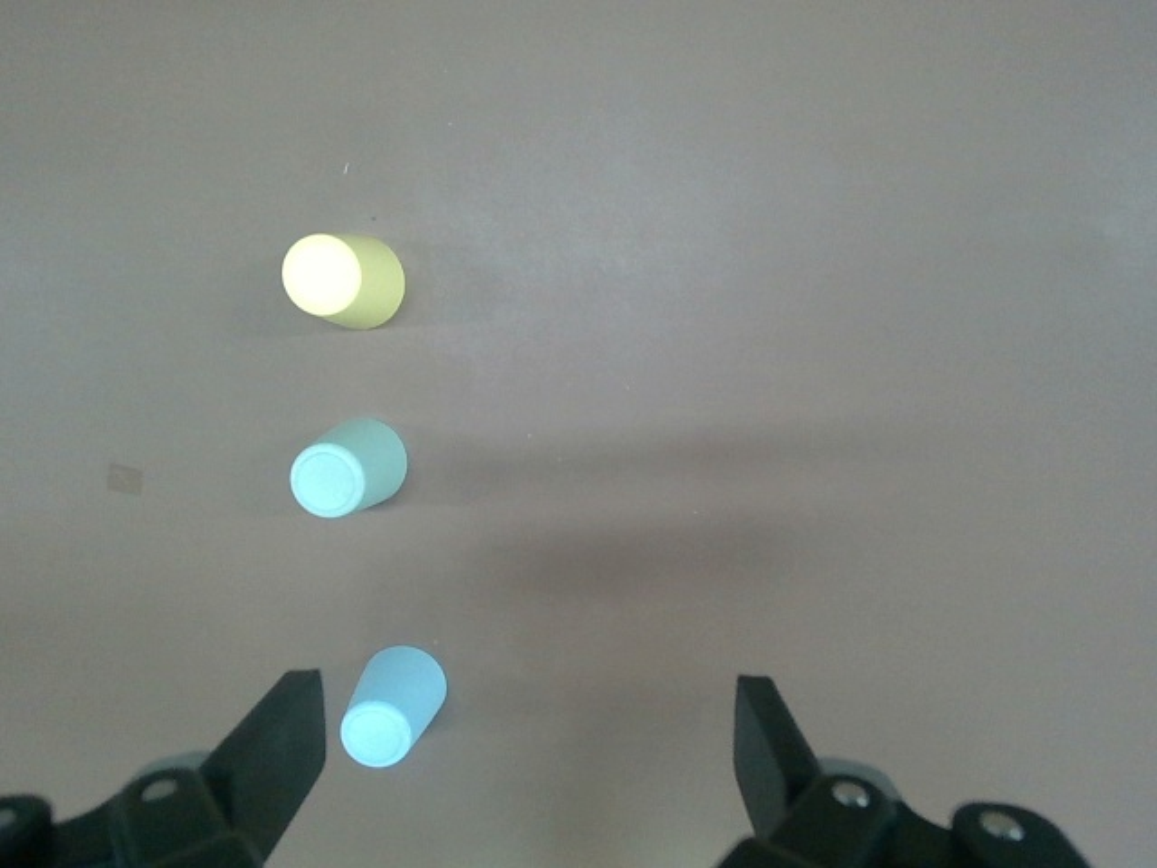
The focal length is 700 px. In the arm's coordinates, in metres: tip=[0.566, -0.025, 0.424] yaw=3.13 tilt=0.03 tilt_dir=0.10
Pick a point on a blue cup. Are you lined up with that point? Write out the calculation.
Blue cup: at (351, 471)
Spot straight below the gripper: (582, 446)
Error right in the picture ≈ -0.167 m
Error up in the picture ≈ -0.005 m
Picture right, in the arm's axes = (cos(yaw), sin(yaw)) = (cos(3.13), sin(3.13)) = (-1.000, 0.012)
Picture up, in the arm's axes = (-sin(yaw), cos(yaw)) = (-0.012, -1.000)
Move = error right × picture right + error up × picture up = -0.167 × (-1.000, 0.012) + (-0.005) × (-0.012, -1.000) = (0.167, 0.003) m
Goal = tip + move = (0.566, -0.025) + (0.167, 0.003) = (0.733, -0.022) m
Distance to move = √(0.167² + 0.003²) = 0.167 m
Lined up (within 0.02 m)? 0.167 ≥ 0.02, so no
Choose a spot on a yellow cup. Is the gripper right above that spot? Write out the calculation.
Yellow cup: at (344, 279)
Spot straight below the gripper: (582, 446)
Error right in the picture ≈ -0.165 m
Error up in the picture ≈ 0.132 m
Picture right, in the arm's axes = (cos(yaw), sin(yaw)) = (cos(3.13), sin(3.13)) = (-1.000, 0.012)
Picture up, in the arm's axes = (-sin(yaw), cos(yaw)) = (-0.012, -1.000)
Move = error right × picture right + error up × picture up = -0.165 × (-1.000, 0.012) + 0.132 × (-0.012, -1.000) = (0.163, -0.134) m
Goal = tip + move = (0.566, -0.025) + (0.163, -0.134) = (0.729, -0.159) m
Distance to move = √(0.163² + (-0.134)²) = 0.211 m
Lined up (within 0.02 m)? 0.211 ≥ 0.02, so no
